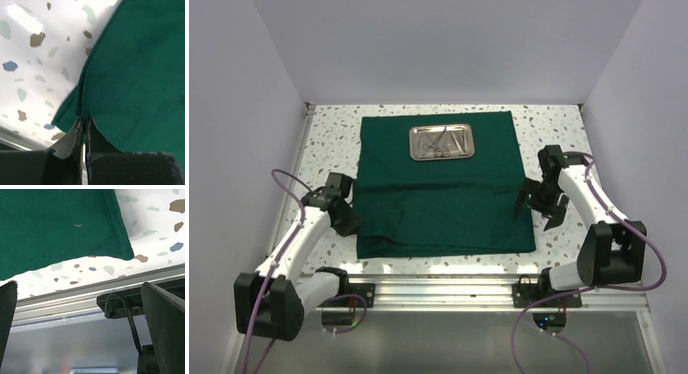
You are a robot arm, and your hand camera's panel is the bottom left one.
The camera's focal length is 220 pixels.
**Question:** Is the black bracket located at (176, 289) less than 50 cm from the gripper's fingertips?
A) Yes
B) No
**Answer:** A

